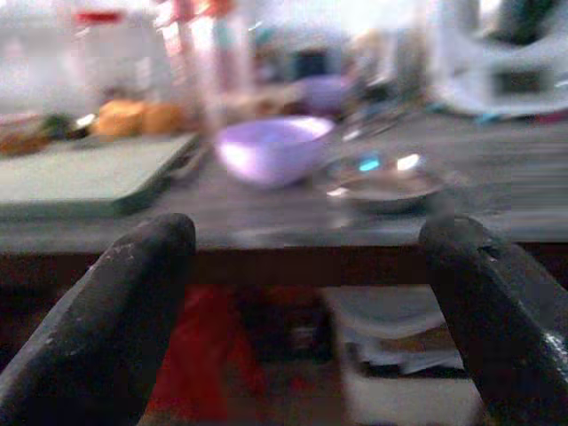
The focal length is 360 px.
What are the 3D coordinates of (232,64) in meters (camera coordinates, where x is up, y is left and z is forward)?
(0.235, 0.087, 0.572)

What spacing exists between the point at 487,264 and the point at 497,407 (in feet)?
0.087

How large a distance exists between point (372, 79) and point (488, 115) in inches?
10.69

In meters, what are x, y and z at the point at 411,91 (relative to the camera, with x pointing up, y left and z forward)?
(0.302, -0.311, 0.900)

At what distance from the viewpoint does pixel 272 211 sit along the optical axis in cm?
39.6

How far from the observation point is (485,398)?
7.1 cm

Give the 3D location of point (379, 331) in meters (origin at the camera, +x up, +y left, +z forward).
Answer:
(-0.264, -0.205, 0.801)

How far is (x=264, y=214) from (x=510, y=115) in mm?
540

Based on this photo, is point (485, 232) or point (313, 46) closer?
point (485, 232)

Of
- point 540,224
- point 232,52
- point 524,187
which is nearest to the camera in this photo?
point 540,224

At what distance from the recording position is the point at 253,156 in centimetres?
39.2

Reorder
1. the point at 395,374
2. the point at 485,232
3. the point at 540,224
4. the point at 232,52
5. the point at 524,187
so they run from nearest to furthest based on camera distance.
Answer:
1. the point at 485,232
2. the point at 540,224
3. the point at 524,187
4. the point at 232,52
5. the point at 395,374

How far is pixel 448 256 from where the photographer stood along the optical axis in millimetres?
82

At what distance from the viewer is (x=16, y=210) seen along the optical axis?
0.407 metres

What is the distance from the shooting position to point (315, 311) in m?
0.965

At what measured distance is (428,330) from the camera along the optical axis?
0.818 meters

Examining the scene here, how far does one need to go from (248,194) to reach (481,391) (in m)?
0.382

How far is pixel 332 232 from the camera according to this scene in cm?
35.3

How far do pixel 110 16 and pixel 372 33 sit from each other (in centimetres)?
57.2

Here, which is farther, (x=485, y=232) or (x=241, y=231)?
(x=241, y=231)

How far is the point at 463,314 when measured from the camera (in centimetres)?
7.7
